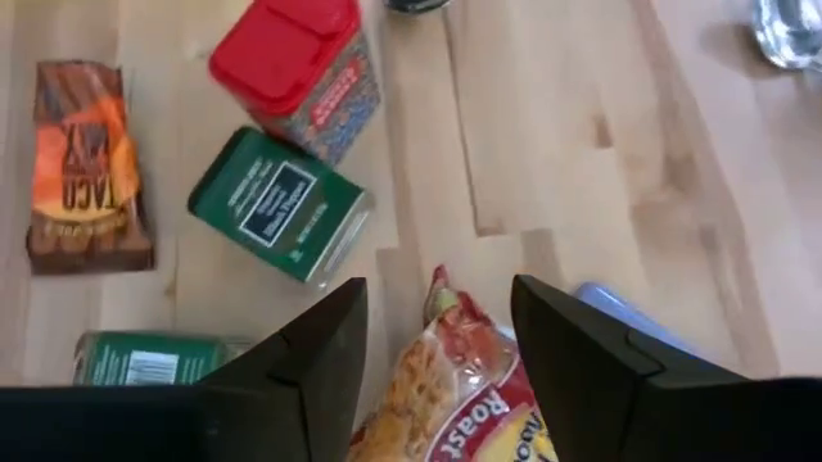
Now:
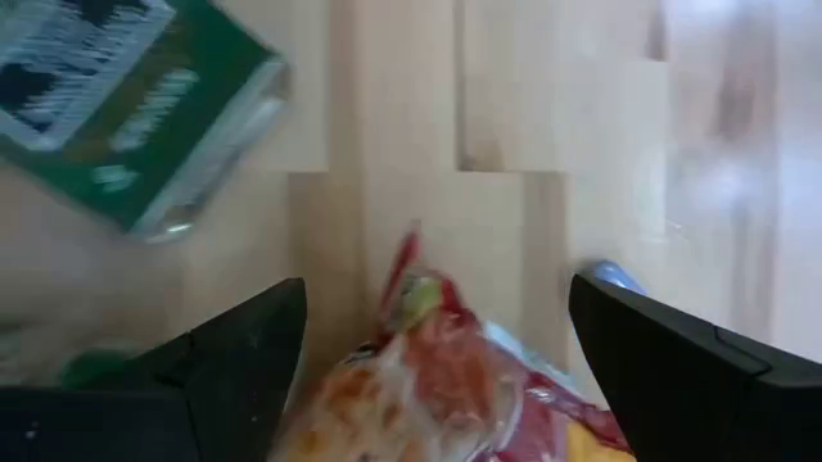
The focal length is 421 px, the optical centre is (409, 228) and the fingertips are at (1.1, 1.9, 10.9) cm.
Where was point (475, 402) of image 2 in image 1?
[482, 358]
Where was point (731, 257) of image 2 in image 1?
[709, 275]
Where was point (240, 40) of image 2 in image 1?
[346, 185]
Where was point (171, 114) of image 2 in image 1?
[316, 224]
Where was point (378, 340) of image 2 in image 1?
[424, 326]
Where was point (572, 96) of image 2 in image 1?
[546, 181]
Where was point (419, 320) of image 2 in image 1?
[443, 312]
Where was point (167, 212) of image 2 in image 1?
[319, 273]
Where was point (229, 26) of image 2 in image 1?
[340, 180]
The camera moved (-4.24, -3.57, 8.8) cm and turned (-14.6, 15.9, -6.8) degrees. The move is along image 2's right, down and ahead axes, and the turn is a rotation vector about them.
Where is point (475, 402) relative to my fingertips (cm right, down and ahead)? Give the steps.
Match in image 1: (482, 358)
Lens distortion: small
Without the rotation = (482, 358) rotated by (14.6, -15.9, 6.8) degrees = (354, 247)
Disparity in y = 247 - 402 = -155 px
Pixels from centre = 247 - 228 = 19 px
Depth = (focal length · move down - pixels from centre · move ahead) / disparity = (421 · (-3.57) - 19 · 8.8) / (-155) = (-1502.97 - 167.2) / (-155) = -1670.17 / (-155) = 10.8 cm
Right of the camera = (x - centre x) · depth / focal length = (475 - 409) · 10.8 / 421 = 1.7 cm
Down from the camera = (y - centre y) · depth / focal length = (402 - 228) · 10.8 / 421 = 4.5 cm
Offset = (right, down, depth) - fingertips = (1.7, 4.5, 10.8) - (1.1, 1.9, 10.9) = (0.6, 2.6, -0.1) cm
Is that point where the fingertips would close? no
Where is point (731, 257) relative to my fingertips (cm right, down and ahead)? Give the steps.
Match in image 1: (709, 275)
Lens distortion: small
Without the rotation = (709, 275) rotated by (14.6, -15.9, 6.8) degrees = (557, 192)
Disparity in x = 557 - 731 = -174 px
Pixels from centre = 557 - 409 = 148 px
Depth = (focal length · move right - pixels from centre · move ahead) / disparity = (421 · (-4.24) - 148 · 8.8) / (-174) = (-1785.04 - 1302.4) / (-174) = -3087.44 / (-174) = 17.7 cm
Right of the camera ≈ 13.7 cm
Down from the camera ≈ 1.2 cm
Offset = (right, down, depth) - fingertips = (13.7, 1.2, 17.7) - (1.1, 1.9, 10.9) = (12.6, -0.7, 6.8) cm
Is that point where the fingertips would close? no
